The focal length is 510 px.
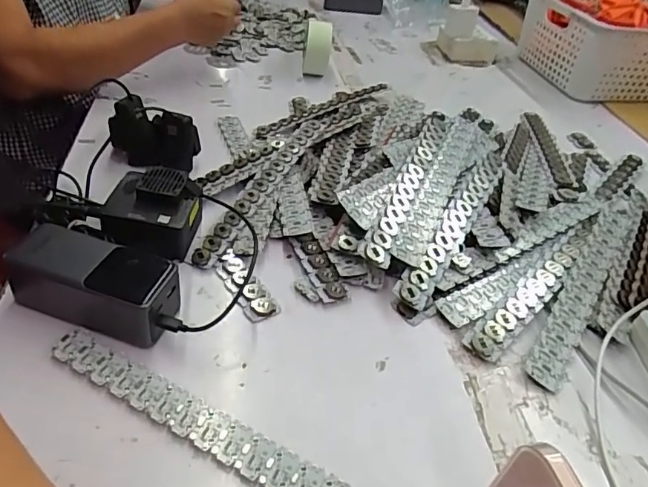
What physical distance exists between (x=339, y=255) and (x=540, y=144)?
376 millimetres

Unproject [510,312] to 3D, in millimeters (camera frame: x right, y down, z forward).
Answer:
(159, 58, 457)

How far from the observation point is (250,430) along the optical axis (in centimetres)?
35.3

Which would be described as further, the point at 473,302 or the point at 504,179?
the point at 504,179

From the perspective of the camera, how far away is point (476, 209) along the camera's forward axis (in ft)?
1.751

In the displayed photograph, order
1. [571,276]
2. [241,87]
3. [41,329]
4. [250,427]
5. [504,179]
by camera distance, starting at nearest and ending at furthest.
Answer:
[250,427] < [41,329] < [571,276] < [504,179] < [241,87]

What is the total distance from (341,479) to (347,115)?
0.440m

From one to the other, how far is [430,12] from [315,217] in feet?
2.450

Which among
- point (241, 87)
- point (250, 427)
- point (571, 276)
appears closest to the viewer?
point (250, 427)

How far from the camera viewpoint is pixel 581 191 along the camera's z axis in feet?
1.947

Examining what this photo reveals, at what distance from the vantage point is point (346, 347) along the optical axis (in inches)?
16.51

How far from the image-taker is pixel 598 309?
47.5 cm

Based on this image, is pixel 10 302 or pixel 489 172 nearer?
pixel 10 302

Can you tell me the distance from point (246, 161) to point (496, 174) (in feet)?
0.914

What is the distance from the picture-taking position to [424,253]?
479mm

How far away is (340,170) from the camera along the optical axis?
1.867 ft

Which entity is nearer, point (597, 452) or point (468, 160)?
point (597, 452)

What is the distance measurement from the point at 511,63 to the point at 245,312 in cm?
79.9

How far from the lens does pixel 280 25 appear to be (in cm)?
96.4

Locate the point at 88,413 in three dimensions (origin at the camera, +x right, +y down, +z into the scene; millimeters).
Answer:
(-162, 116, 349)

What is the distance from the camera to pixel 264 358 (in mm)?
405

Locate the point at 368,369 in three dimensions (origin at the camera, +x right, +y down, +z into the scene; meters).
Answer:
(0.034, 0.098, 0.410)

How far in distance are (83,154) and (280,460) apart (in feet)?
1.475
